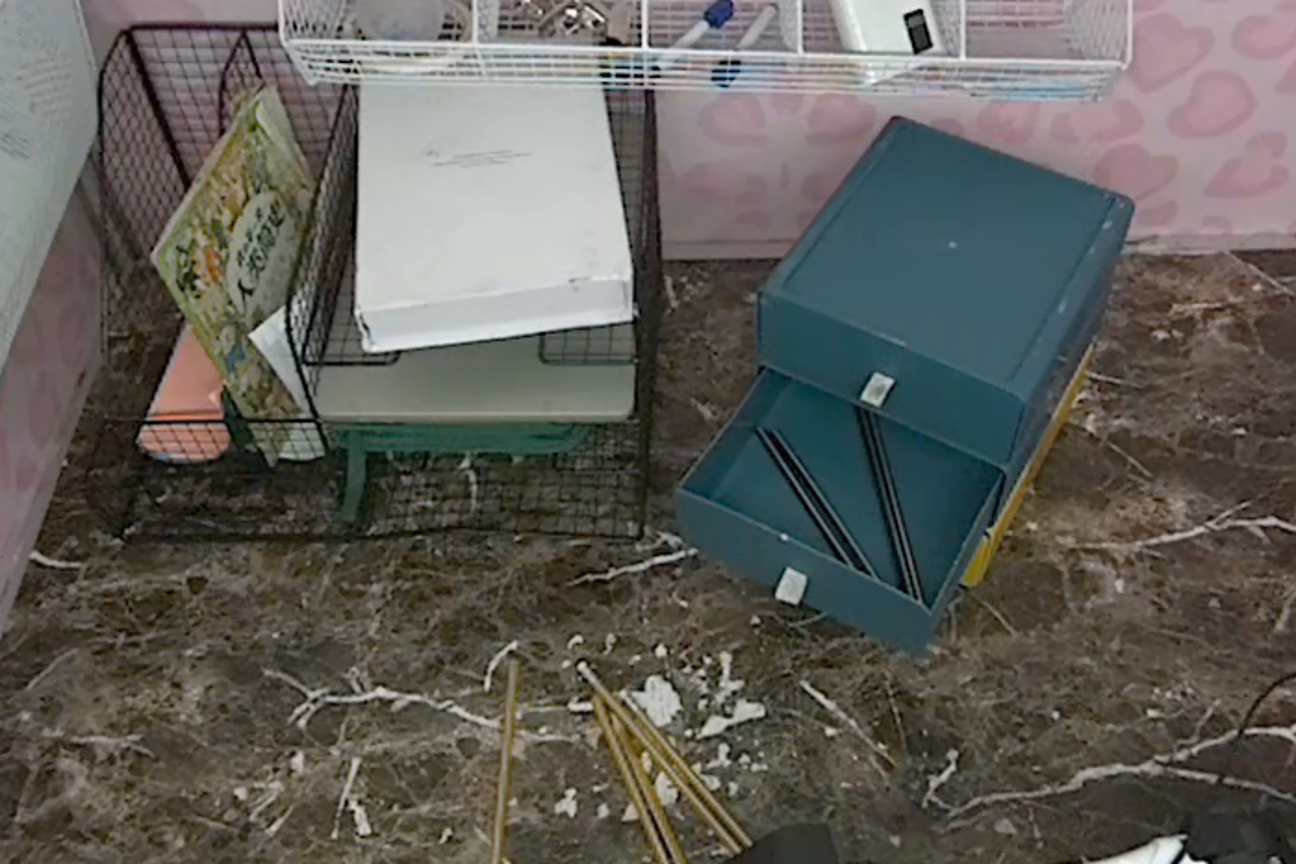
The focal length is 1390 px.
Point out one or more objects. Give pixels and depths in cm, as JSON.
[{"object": "black pencils in drawer", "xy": [827, 525], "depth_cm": 95.1}, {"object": "white paper stack", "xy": [490, 219], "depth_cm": 90.7}, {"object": "colorful picture book", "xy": [228, 256], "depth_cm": 100.0}, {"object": "black wire file rack", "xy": [330, 306], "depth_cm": 94.9}, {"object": "green stool frame", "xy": [355, 442], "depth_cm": 97.7}]
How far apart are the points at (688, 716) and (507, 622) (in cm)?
15.4
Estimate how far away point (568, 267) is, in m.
0.877
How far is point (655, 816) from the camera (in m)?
0.902
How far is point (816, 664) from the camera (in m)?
0.979
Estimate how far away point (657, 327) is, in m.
1.177
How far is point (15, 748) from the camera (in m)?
0.947
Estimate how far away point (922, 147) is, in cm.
99.7
